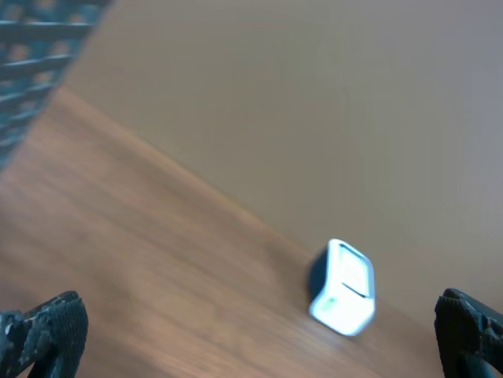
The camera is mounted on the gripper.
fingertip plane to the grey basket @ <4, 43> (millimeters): 84
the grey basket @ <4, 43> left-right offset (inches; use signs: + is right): -4.3
